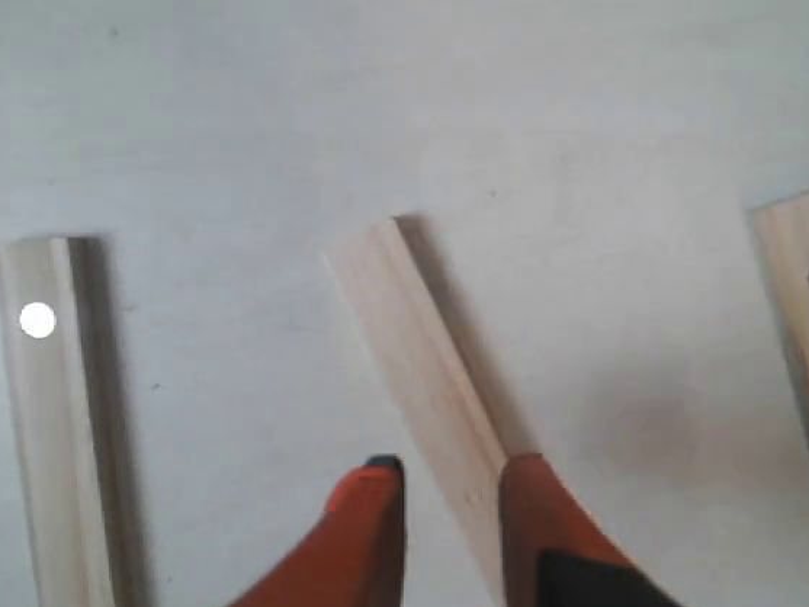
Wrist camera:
How far laterally do the gripper fingers have to travel to be aligned with the holed sticks at column 57, row 459?
[A] left 86 mm
[B] right 86 mm
A
From where this photo was taken, how far away is the holed sticks at column 57, row 459?
[A] 155 mm
[B] 224 mm
A
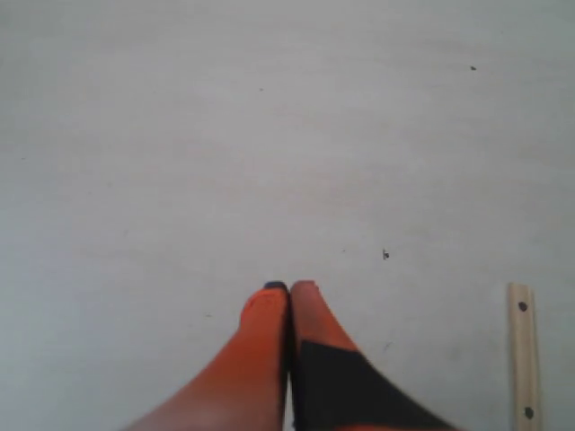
How far laterally do the gripper fingers have to travel to be aligned with the holed stick at column 524, row 354?
[A] left 175 mm
[B] right 175 mm
B
From where this photo was taken, how far away is the holed stick at column 524, row 354?
[A] 161 mm
[B] 332 mm
[C] 687 mm
[D] 78 mm
B
